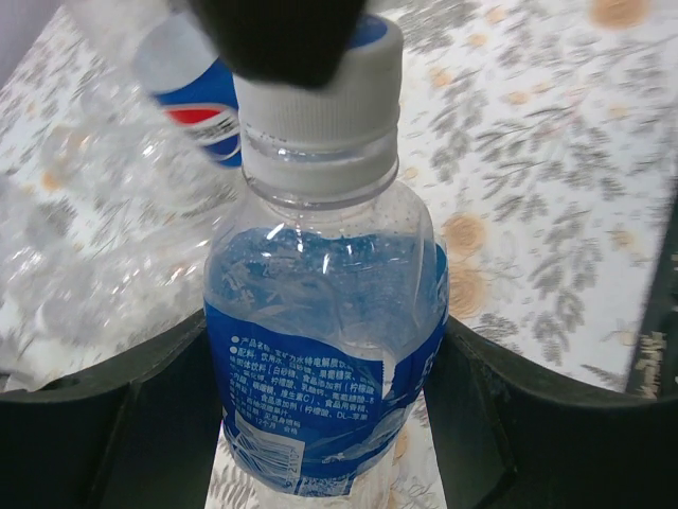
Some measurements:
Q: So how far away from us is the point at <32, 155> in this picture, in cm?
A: 45.3 cm
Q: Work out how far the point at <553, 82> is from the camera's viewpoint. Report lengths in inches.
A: 12.3 in
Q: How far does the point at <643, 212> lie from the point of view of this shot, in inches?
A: 10.4 in
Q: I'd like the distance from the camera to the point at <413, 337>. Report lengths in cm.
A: 9.3 cm
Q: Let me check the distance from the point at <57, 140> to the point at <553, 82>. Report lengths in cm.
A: 48.8 cm
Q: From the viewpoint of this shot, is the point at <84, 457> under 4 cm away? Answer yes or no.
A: No
